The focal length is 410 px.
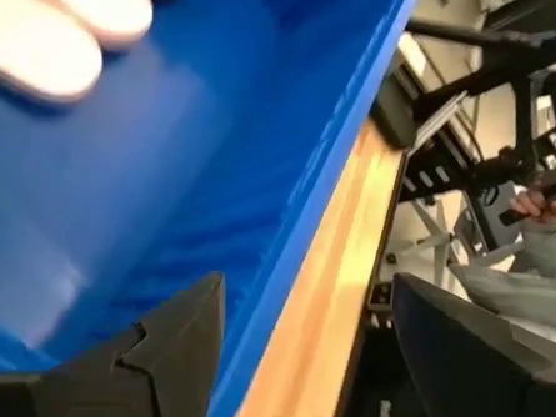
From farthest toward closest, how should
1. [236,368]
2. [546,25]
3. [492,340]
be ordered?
[546,25] > [236,368] > [492,340]

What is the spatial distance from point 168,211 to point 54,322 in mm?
143

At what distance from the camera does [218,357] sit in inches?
3.82

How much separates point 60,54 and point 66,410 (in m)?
0.39

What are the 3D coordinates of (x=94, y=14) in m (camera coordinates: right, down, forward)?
(-0.170, -0.180, 0.374)

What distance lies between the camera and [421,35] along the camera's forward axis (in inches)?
27.12

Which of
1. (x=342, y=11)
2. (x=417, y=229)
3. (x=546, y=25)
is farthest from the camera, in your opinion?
(x=546, y=25)

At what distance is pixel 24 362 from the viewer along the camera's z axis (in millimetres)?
148

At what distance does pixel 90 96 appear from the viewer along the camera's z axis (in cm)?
38.2

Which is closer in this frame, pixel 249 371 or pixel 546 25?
pixel 249 371

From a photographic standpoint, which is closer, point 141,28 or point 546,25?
point 141,28

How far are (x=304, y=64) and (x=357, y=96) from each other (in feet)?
0.52

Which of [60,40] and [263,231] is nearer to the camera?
[263,231]

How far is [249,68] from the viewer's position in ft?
1.74

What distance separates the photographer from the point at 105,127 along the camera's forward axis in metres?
0.39

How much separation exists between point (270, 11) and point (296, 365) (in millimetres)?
481

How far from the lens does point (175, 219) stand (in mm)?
403

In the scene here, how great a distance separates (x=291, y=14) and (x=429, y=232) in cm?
192.2

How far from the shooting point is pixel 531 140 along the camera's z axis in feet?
2.52

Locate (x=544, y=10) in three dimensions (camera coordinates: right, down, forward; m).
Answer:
(2.019, -1.502, 3.099)

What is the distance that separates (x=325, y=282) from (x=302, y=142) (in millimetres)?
288

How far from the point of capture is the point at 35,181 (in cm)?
33.5

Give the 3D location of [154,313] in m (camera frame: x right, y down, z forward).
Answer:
(-0.024, 0.021, 0.078)
